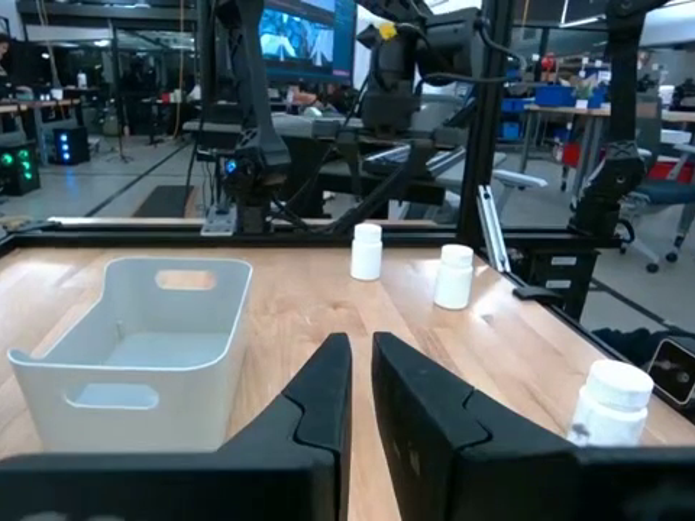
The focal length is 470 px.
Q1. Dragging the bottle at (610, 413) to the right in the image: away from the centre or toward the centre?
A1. Away from the centre

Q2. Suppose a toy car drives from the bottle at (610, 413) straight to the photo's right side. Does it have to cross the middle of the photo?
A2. No

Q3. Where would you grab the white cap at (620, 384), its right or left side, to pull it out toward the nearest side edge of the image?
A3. Right

